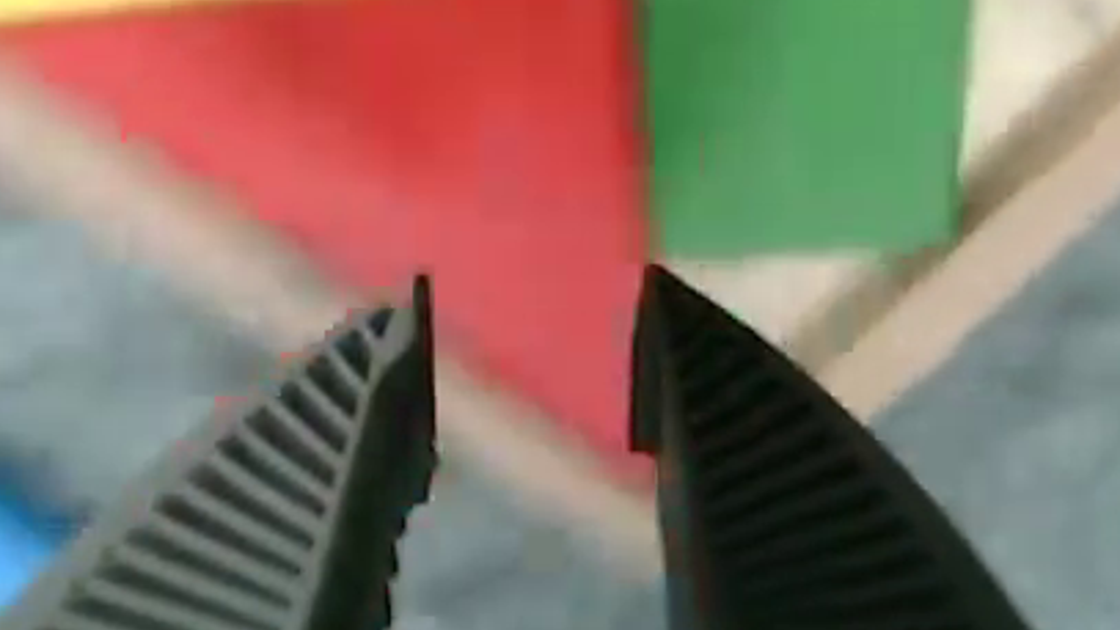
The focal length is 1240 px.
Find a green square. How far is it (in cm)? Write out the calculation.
Position in the image: (807, 67)
Edges: (648, 104), (964, 93)
Size in the image = √((964 - 648)² + (104 - 93)²) = 316 px
Real size ≈ 3.5 cm
Depth = focal length × real size / size in the image = 1240 × 3.5 / 316 = 13.7 cm
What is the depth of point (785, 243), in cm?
14.7
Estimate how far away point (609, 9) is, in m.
0.133
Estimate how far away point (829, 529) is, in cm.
9.3
